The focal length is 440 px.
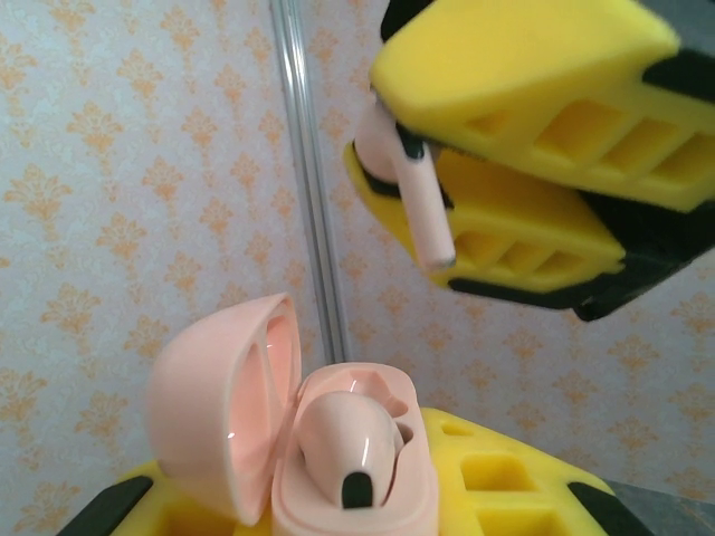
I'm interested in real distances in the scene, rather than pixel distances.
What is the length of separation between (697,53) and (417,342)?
723 mm

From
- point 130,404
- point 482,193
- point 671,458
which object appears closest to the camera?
point 482,193

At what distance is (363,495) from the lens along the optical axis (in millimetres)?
54

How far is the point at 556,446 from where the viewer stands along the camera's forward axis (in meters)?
0.679

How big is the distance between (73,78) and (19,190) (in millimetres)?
133

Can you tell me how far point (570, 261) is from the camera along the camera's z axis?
10.0 cm

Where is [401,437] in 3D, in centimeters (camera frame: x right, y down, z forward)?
(0.8, 2.6, 6.8)

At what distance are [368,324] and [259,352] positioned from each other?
0.740m

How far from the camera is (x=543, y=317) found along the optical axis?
2.103ft

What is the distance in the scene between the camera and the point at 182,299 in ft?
1.880

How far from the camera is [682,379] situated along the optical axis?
569 mm

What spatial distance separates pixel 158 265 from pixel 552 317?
0.544 m

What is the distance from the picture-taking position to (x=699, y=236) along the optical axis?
100 mm

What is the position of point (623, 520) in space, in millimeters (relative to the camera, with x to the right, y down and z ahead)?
(34, 32, 55)

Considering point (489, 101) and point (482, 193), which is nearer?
point (489, 101)

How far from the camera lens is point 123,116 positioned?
50.2cm

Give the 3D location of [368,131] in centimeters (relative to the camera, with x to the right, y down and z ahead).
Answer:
(0.3, -2.4, 7.5)

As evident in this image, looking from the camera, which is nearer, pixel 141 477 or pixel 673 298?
pixel 141 477

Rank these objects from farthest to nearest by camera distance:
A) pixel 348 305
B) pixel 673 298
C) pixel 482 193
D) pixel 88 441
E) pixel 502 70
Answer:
1. pixel 348 305
2. pixel 673 298
3. pixel 88 441
4. pixel 482 193
5. pixel 502 70

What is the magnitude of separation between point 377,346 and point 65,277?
51.1 centimetres

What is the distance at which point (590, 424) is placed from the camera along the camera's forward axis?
0.644 metres

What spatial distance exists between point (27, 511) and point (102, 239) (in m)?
0.278

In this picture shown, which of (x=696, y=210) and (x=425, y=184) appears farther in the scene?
(x=696, y=210)
